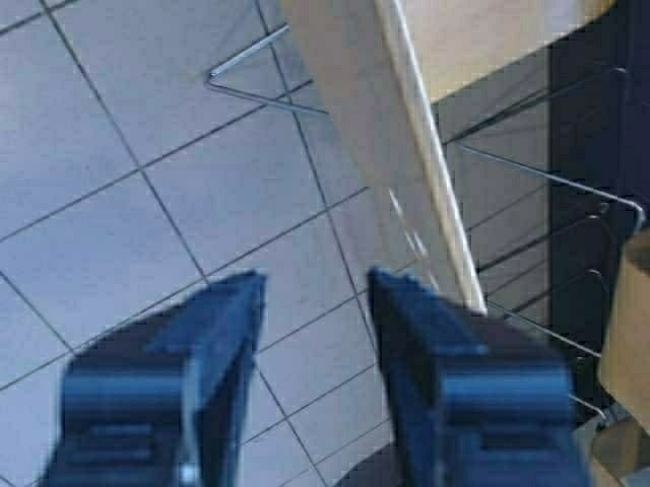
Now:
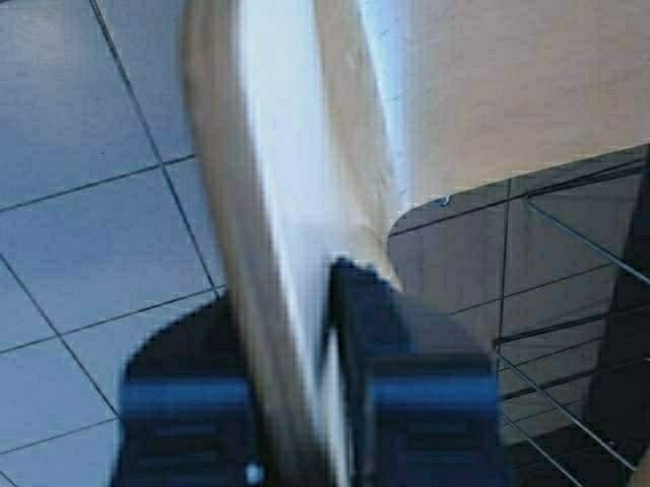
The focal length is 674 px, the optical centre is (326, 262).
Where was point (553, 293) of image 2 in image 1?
[498, 224]
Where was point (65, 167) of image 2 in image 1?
[55, 186]
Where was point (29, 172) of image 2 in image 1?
[25, 197]
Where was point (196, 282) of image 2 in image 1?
[188, 274]
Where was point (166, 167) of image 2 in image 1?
[144, 170]
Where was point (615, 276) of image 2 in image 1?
[548, 197]
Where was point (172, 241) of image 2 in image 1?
[160, 239]
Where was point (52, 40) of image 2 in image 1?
[28, 70]
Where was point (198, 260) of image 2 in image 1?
[186, 252]
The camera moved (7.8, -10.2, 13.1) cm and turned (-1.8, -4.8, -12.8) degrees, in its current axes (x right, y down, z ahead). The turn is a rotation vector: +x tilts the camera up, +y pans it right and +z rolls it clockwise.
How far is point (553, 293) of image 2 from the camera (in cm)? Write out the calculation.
Match in image 1: (498, 224)
Lens distortion: small
With the camera's turn undone = (498, 224) rotated by (1.8, 4.8, 12.8) degrees = (566, 248)
Parallax in y = 248 - 293 = -45 px
Pixels from centre = 248 - 262 = -14 px
Depth = (focal length × move down - pixels from centre × move ahead) / parallax = (674 × (-10.2) - (-14) × 13.1) / (-45) = (-6874.8 - (-183.4)) / (-45) = -6691.4 / (-45) = 148.7 cm
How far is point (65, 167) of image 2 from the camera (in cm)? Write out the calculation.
Match in image 1: (55, 186)
Lens distortion: small
With the camera's turn undone = (55, 186) rotated by (1.8, 4.8, 12.8) degrees = (142, 116)
Parallax in x = 142 - 65 = 77 px
Pixels from centre = 142 - 326 = -184 px
Depth = (focal length × move right - pixels from centre × move ahead) / parallax = (674 × 7.8 - (-184) × 13.1) / 77 = (5257.2 - (-2410.4)) / 77 = 7667.6 / 77 = 99.6 cm
